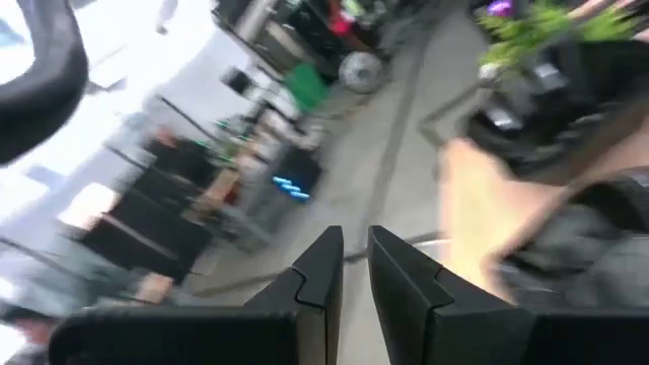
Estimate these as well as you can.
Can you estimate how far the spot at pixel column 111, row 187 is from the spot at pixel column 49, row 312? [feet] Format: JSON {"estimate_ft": 4.7}
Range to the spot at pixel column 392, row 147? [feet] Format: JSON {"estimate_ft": 9.6}
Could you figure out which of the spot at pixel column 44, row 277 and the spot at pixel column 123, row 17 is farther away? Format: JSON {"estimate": "spot at pixel column 123, row 17"}
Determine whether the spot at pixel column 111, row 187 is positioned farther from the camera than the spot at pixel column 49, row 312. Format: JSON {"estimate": true}
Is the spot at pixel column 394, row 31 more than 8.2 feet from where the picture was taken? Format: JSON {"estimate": true}
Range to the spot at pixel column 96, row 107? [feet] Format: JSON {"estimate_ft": 13.0}
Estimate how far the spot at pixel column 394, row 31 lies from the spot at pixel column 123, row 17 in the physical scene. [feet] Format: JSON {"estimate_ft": 11.5}
